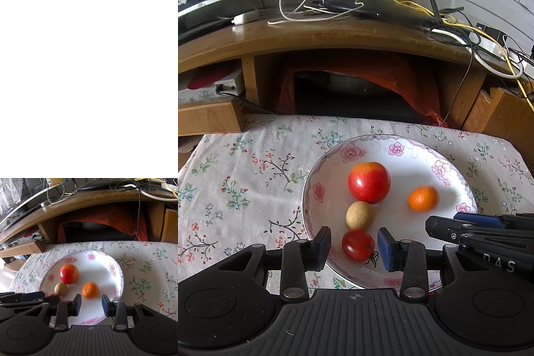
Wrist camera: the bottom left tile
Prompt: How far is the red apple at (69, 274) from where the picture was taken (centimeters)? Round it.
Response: Its depth is about 21 centimeters.

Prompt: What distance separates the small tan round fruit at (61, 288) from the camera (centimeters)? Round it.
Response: It's about 20 centimeters away.

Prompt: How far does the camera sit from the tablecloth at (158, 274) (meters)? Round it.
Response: I'd estimate 0.18 meters.

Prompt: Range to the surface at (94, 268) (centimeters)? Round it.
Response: The surface at (94, 268) sits about 24 centimeters away.

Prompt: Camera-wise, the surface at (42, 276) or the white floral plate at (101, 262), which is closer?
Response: The nearer one is the white floral plate at (101, 262).

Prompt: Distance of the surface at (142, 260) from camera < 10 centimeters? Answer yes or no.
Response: no

